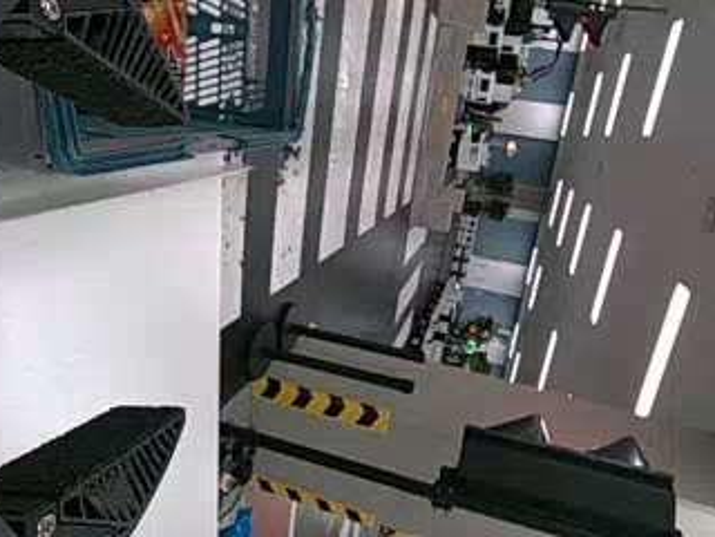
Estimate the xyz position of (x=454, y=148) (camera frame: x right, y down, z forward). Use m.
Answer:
(1.830, -2.251, 9.057)

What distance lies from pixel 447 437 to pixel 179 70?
2406 mm

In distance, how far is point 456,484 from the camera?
1727mm

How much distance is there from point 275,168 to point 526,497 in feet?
6.073

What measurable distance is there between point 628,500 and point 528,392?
4.771 ft

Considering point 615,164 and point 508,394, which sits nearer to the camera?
point 508,394

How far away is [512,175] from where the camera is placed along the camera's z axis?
559.98 inches

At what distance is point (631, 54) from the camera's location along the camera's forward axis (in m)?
7.226

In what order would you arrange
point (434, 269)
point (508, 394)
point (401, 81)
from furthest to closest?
point (434, 269) → point (401, 81) → point (508, 394)

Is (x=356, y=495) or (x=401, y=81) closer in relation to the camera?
(x=356, y=495)

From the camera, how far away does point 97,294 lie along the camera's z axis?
0.488 metres

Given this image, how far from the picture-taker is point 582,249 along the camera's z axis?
8.007m

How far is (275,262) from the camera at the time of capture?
9.001 feet

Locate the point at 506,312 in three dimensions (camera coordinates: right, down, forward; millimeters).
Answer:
(4658, 1365, 15081)

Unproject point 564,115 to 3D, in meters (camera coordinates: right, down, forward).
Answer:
(5.847, -4.338, 13.493)

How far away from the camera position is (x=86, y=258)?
0.465 m

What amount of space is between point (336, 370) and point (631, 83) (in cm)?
675.4

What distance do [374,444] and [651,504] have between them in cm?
138.9

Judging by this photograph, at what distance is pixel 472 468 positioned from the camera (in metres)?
1.731

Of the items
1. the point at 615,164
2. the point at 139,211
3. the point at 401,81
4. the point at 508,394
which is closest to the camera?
the point at 139,211

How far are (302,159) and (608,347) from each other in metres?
4.369

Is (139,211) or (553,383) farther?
(553,383)

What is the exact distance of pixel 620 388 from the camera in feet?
15.559
